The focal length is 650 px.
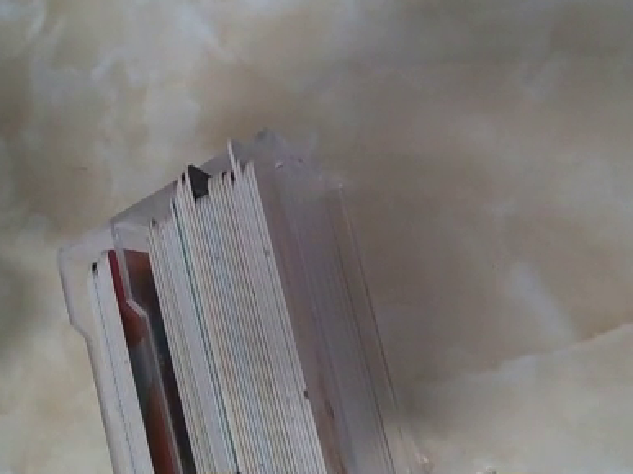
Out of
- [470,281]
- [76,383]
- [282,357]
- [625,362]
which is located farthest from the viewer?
[76,383]

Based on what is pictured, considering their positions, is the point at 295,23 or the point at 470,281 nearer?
the point at 470,281

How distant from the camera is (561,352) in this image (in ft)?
0.54

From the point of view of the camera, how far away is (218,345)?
13.0 centimetres

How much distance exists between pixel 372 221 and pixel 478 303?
0.04 metres

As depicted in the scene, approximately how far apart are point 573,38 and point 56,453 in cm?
25.2

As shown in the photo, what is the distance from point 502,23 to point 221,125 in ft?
0.33

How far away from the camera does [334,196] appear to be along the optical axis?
204 mm

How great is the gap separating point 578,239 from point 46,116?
21.9 cm

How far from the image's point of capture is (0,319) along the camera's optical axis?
29.5 cm

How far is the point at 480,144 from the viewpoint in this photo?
17.9cm

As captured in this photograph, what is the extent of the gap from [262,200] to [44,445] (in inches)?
8.30

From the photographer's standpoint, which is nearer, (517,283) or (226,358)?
(226,358)

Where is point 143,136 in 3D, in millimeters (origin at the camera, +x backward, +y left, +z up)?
(-248, 65, 38)

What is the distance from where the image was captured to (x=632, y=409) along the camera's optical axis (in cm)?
15.6

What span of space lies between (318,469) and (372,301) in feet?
0.28

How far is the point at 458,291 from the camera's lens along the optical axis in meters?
0.18

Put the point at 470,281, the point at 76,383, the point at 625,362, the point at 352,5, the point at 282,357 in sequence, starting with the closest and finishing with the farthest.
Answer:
the point at 282,357 < the point at 625,362 < the point at 470,281 < the point at 352,5 < the point at 76,383

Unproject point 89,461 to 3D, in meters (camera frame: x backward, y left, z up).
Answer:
(-0.264, 0.092, -0.092)

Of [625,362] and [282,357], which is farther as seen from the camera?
[625,362]

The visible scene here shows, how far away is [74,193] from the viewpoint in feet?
0.88

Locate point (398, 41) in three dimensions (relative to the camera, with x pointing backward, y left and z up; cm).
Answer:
(-19.3, -2.5, 5.8)

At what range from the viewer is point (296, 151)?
211mm
